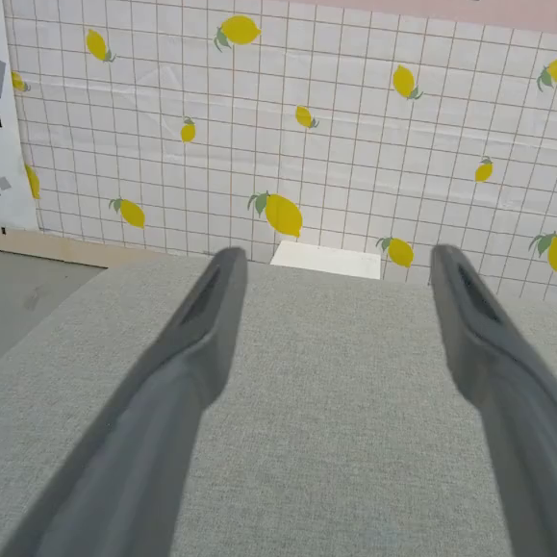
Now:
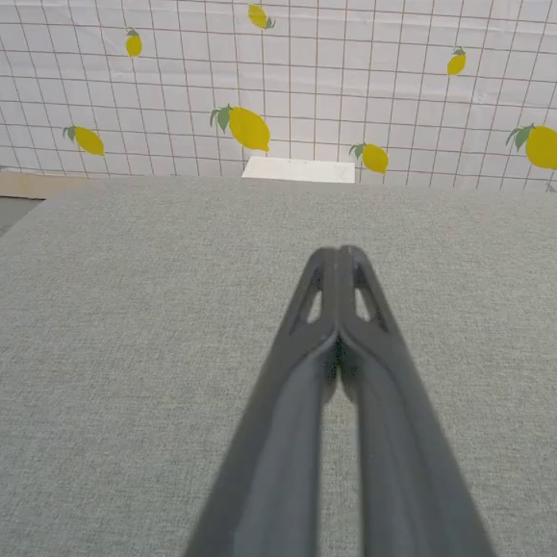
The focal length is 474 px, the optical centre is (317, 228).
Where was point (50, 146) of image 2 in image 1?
[95, 215]
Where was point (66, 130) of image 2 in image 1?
[113, 201]
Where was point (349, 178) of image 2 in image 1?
[375, 270]
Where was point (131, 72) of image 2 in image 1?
[181, 155]
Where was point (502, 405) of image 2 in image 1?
hidden
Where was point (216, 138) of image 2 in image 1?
[252, 220]
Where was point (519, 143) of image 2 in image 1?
[541, 249]
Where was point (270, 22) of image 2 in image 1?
[314, 122]
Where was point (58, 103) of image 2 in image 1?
[109, 177]
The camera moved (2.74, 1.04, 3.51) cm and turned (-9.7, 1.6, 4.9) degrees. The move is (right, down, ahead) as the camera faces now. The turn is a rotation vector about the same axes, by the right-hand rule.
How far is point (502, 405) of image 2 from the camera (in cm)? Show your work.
In image 1: hidden, so can't triangulate
Depth ~ 24.6 cm
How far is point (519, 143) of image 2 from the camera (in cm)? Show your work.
In image 1: (541, 249)
Lens distortion: small
Corrected for the turn = (541, 249) rotated by (9.7, -1.6, -4.9) degrees = (525, 150)
Disparity in y = 150 - 143 = 7 px, too small to triangulate
Depth ~ 92.9 cm
